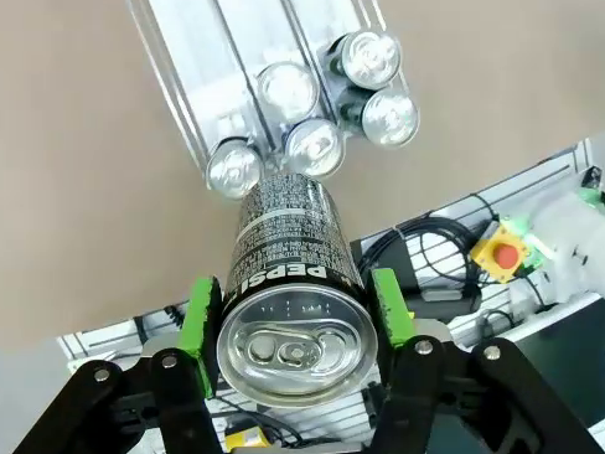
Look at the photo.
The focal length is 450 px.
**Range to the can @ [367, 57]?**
36.1 cm

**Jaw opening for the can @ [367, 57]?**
5.6 cm

